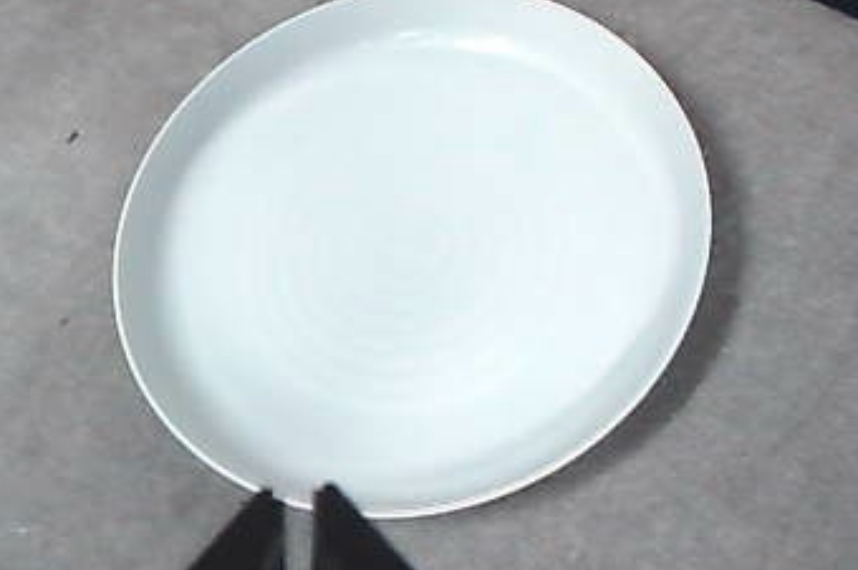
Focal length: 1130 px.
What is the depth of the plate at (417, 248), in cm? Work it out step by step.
True span ≈ 18.3 cm
Opposite edges: (130, 189), (694, 305)
Span in the image = √((694 − 130)² + (305 − 189)²) = 576 px
Depth = focal length × true span ÷ span in the image = 1130 × 18.3 ÷ 576 = 35.9 cm
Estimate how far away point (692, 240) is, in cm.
32.4
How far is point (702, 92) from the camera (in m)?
0.362
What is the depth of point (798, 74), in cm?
35.5
